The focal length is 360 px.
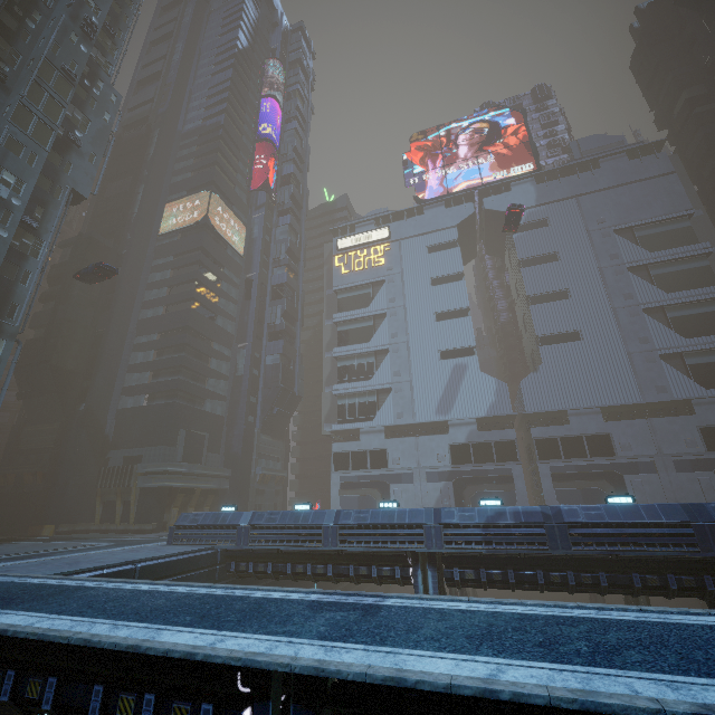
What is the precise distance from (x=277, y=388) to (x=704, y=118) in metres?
68.9

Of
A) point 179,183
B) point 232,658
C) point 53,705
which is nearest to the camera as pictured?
point 232,658

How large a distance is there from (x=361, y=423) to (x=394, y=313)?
1736 centimetres

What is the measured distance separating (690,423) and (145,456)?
2285 inches

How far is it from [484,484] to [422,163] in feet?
175

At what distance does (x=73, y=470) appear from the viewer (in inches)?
1484

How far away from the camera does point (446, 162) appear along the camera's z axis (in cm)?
6112

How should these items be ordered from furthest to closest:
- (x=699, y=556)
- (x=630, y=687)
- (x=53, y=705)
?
(x=699, y=556)
(x=53, y=705)
(x=630, y=687)

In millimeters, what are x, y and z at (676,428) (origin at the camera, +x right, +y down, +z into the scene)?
(34070, 7578, 38188)

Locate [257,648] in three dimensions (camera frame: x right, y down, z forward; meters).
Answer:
(-1.81, 5.27, 6.47)

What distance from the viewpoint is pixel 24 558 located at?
19531 mm

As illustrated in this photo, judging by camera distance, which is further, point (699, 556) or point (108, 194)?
point (108, 194)

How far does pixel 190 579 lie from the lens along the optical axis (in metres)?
20.3

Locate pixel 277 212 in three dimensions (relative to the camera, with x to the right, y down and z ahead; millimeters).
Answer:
(-14223, -25761, 63656)

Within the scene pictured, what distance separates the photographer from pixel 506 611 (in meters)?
8.16

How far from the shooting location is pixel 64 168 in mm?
32656

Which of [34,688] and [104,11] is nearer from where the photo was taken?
[34,688]

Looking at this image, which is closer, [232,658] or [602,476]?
[232,658]

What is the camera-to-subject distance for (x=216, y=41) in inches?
2687

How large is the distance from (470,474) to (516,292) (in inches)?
1198

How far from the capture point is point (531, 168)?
55.2m

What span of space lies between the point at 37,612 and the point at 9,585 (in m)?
5.35

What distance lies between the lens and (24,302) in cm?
2808
